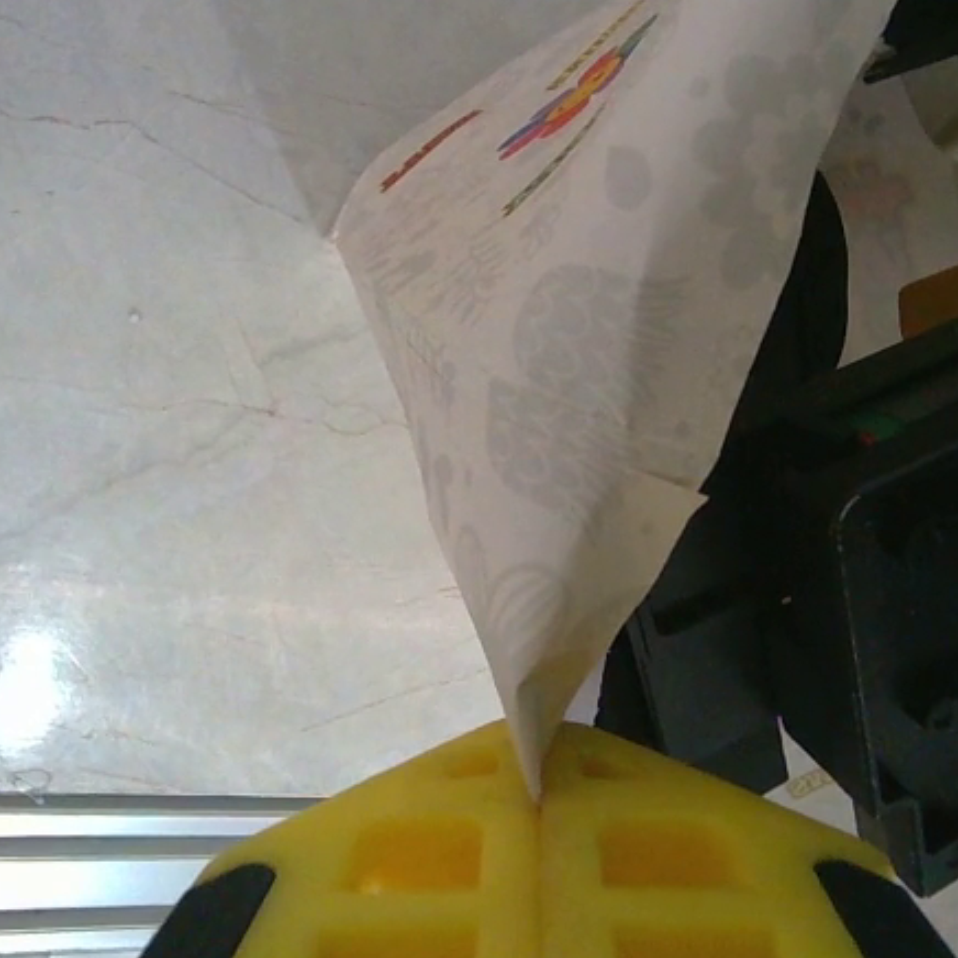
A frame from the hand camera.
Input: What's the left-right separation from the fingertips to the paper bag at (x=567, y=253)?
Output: right 0.3cm
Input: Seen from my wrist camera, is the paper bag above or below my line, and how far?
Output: up 5.0cm
